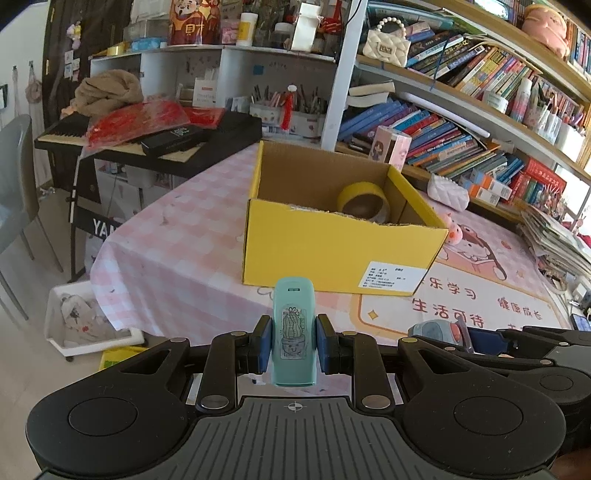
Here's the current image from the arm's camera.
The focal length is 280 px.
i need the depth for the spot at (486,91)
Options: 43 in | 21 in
21 in
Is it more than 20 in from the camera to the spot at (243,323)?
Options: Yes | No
No
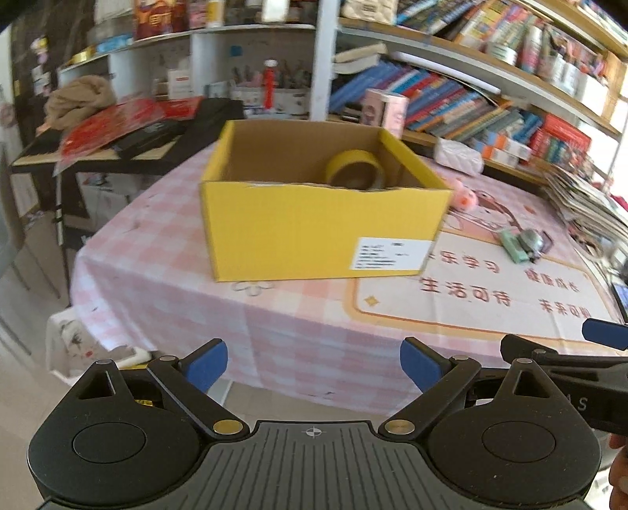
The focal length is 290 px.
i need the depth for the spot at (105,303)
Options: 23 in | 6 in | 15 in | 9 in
15 in
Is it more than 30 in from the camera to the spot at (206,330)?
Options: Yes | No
No
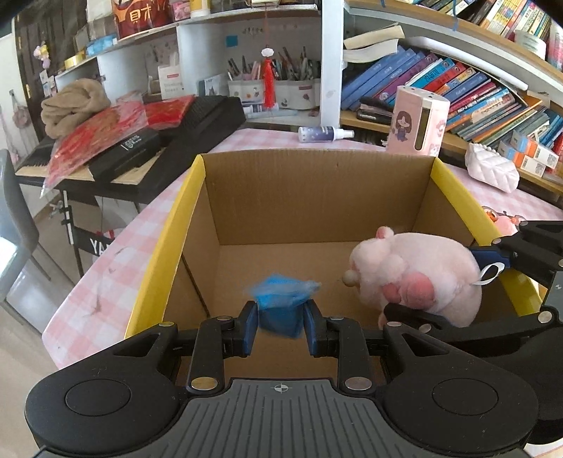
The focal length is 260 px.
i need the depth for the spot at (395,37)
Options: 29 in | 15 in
15 in
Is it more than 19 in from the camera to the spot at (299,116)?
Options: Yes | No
Yes
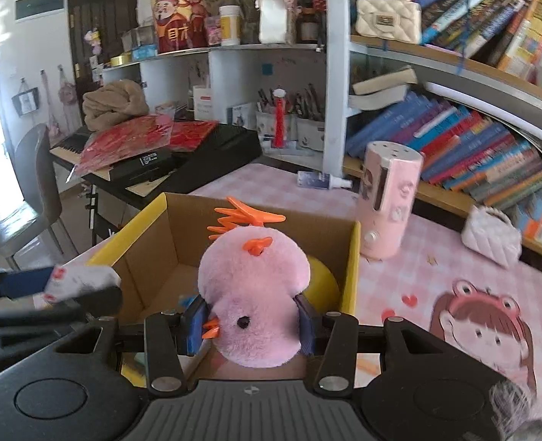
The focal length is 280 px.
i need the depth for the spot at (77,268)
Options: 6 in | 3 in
6 in
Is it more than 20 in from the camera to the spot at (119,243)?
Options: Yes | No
No
